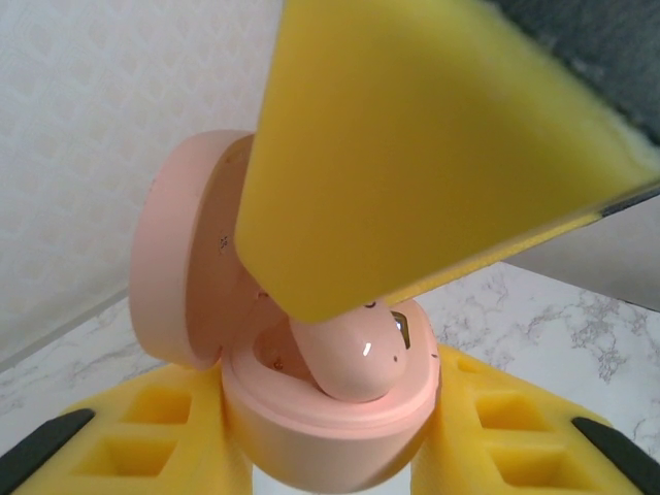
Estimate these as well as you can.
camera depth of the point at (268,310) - 0.079 metres
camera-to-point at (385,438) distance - 0.056 metres
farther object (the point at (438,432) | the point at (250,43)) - the point at (250,43)
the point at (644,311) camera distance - 0.578 metres
